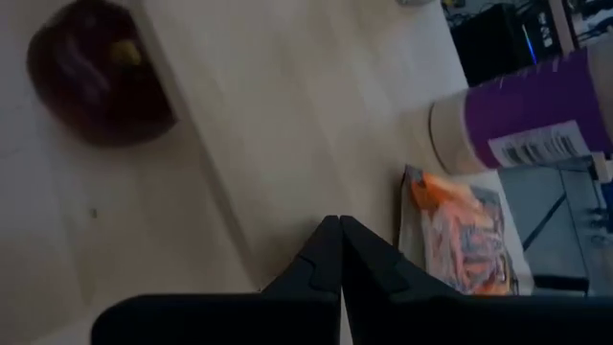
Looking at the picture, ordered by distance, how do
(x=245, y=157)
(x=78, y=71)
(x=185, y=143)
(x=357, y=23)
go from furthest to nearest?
(x=185, y=143)
(x=357, y=23)
(x=78, y=71)
(x=245, y=157)

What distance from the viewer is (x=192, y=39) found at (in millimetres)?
100

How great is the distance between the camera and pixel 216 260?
0.227 m

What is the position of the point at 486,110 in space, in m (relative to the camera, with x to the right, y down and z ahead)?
(0.084, -0.030, 0.148)

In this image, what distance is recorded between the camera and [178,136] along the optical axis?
0.226 meters

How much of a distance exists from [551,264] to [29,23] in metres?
3.642

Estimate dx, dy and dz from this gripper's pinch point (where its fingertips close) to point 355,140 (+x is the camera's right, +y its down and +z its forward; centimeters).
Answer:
(1.0, -3.3, 3.1)

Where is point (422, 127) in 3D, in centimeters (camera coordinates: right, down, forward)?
(6.3, -2.6, 17.4)

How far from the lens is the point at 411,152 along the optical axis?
16.2cm

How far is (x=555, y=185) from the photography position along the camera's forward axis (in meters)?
3.288

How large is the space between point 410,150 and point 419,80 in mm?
48

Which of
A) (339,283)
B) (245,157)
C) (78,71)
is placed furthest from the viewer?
(78,71)

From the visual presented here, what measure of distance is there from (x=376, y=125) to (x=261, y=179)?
0.071 meters

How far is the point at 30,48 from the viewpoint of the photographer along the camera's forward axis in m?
0.138

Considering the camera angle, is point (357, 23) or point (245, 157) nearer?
point (245, 157)

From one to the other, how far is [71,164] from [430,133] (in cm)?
21.2

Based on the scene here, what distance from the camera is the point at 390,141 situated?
0.507 feet

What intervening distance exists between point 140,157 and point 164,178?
0.021 m

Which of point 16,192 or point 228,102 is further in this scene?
point 16,192

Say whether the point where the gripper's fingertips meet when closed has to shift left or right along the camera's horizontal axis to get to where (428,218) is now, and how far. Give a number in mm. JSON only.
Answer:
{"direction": "right", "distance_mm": 43}

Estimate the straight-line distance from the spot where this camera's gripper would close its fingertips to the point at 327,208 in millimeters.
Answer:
14

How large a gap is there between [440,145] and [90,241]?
211 mm

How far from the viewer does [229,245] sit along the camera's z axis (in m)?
0.236

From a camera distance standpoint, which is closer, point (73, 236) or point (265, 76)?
point (265, 76)

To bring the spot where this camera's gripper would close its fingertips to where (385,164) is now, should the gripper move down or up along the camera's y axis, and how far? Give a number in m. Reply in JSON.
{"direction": "up", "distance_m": 0.023}

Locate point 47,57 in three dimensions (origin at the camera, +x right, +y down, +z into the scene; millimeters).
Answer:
(-114, -51, 133)

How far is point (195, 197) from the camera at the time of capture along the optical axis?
0.745 ft
